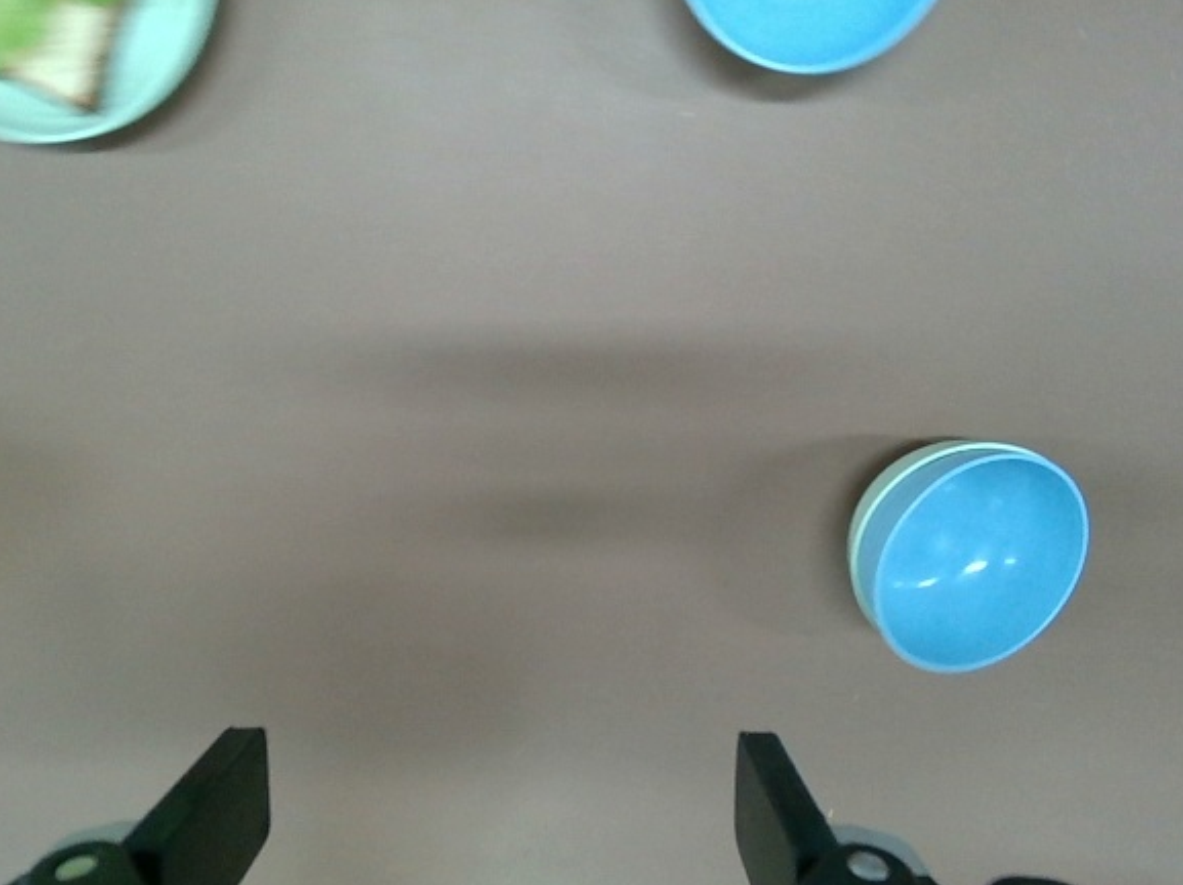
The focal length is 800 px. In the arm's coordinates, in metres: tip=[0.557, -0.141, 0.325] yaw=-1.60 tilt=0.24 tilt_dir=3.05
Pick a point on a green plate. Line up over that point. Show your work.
Green plate: at (165, 29)
Going straight down, the gripper lands at: (545, 373)
Gap right in the picture ≈ -0.199 m
Gap up in the picture ≈ 0.190 m
Picture right, in the arm's axes = (cos(yaw), sin(yaw)) = (cos(-1.60), sin(-1.60)) = (-0.029, -1.000)
Picture up, in the arm's axes = (-sin(yaw), cos(yaw)) = (1.000, -0.029)
Move = gap right × picture right + gap up × picture up = -0.199 × (-0.029, -1.000) + 0.190 × (1.000, -0.029) = (0.196, 0.193) m
Target = tip + move = (0.557, -0.141) + (0.196, 0.193) = (0.753, 0.052) m
Length of the move = √(0.196² + 0.193²) = 0.275 m
Lined up to begin with (within 0.02 m)? 0.275 ≥ 0.02, so no
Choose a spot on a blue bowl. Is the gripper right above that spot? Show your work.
Blue bowl: at (810, 11)
Going straight down, the gripper lands at: (545, 373)
Gap right in the picture ≈ 0.141 m
Gap up in the picture ≈ 0.193 m
Picture right, in the arm's axes = (cos(yaw), sin(yaw)) = (cos(-1.60), sin(-1.60)) = (-0.029, -1.000)
Picture up, in the arm's axes = (-sin(yaw), cos(yaw)) = (1.000, -0.029)
Move = gap right × picture right + gap up × picture up = 0.141 × (-0.029, -1.000) + 0.193 × (1.000, -0.029) = (0.189, -0.147) m
Target = tip + move = (0.557, -0.141) + (0.189, -0.147) = (0.746, -0.288) m
Length of the move = √(0.189² + (-0.147)²) = 0.239 m
Lined up (within 0.02 m)? 0.239 ≥ 0.02, so no
